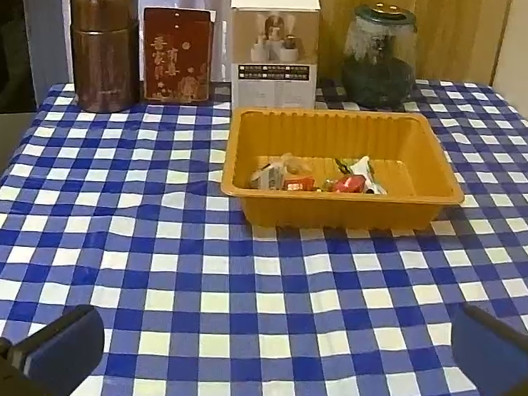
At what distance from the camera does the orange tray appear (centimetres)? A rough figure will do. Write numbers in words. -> seventy-four centimetres
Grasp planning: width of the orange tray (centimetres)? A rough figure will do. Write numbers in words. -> twenty-eight centimetres
